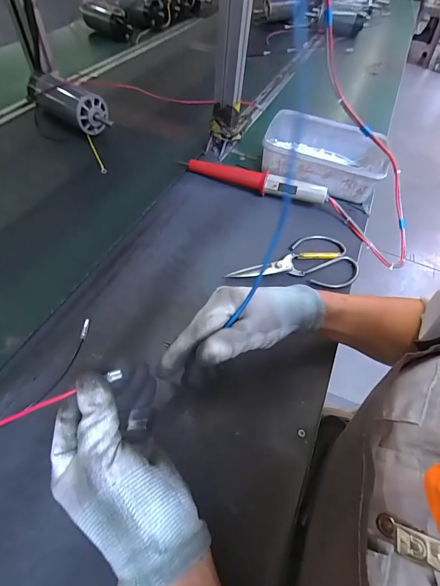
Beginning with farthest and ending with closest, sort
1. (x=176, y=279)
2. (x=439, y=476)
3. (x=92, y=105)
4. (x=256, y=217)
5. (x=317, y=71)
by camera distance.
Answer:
(x=317, y=71)
(x=92, y=105)
(x=256, y=217)
(x=176, y=279)
(x=439, y=476)

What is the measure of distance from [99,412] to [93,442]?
20 mm

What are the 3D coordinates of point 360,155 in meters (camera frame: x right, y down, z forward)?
(0.290, -0.285, 0.634)

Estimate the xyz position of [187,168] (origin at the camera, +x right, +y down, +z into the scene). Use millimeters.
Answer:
(-61, -235, 581)

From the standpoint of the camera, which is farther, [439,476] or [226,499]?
[226,499]

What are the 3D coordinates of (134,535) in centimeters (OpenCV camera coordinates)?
(-5.1, 14.4, 18.2)

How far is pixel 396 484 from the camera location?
0.187 meters

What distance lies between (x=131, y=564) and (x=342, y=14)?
1708 millimetres

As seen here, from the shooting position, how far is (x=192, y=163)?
577 millimetres

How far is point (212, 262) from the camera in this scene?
460 mm

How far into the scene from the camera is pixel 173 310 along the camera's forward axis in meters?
0.406

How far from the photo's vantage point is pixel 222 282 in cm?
43.9

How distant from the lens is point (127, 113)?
675 millimetres

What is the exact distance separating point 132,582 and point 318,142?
0.728 metres

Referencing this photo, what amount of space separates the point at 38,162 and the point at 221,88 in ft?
1.247

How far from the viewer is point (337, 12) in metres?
1.216

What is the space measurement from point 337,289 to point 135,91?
0.628 metres

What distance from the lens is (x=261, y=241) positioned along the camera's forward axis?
49.1 cm

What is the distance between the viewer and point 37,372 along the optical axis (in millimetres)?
344

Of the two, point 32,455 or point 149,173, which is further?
point 149,173

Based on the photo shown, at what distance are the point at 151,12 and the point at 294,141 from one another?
911 mm

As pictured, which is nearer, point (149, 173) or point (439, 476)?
point (439, 476)

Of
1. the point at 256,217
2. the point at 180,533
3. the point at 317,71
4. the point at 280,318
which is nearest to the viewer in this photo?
the point at 180,533
